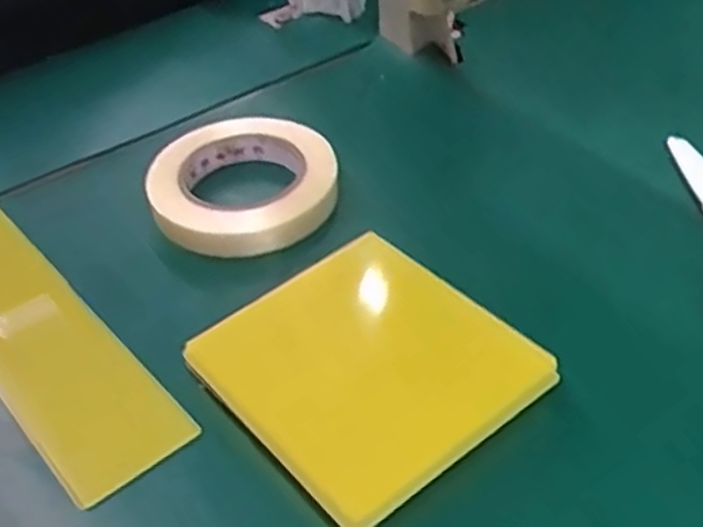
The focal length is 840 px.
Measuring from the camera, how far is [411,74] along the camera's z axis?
0.669 meters

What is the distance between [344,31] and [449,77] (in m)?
0.095

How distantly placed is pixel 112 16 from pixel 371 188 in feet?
0.939

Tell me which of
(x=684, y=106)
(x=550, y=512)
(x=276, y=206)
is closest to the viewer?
(x=550, y=512)

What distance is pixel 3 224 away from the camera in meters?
0.537

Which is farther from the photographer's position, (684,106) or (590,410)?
(684,106)

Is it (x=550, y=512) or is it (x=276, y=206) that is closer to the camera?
(x=550, y=512)

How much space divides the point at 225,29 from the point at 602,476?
0.501 m

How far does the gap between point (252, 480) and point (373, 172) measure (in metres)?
0.369

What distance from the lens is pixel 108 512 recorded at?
15.19 inches

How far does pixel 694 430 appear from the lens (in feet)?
1.370

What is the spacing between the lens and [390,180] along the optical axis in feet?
2.352

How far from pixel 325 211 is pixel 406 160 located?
20.8 cm

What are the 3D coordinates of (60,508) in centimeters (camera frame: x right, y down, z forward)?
(-13.7, 11.5, 39.0)

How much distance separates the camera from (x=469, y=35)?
2.232 ft

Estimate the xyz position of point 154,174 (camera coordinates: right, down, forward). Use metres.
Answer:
(-0.125, -0.056, 0.531)

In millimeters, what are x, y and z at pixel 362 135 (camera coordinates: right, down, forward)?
(9, -104, 685)

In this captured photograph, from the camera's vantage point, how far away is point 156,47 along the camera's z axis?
72.9cm

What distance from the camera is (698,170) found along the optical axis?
1.749ft

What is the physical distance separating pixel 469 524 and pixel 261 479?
97 millimetres

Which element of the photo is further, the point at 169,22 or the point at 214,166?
the point at 169,22

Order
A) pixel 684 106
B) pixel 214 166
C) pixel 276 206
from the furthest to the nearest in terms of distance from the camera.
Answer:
1. pixel 684 106
2. pixel 214 166
3. pixel 276 206

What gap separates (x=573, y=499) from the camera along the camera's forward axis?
0.396 m
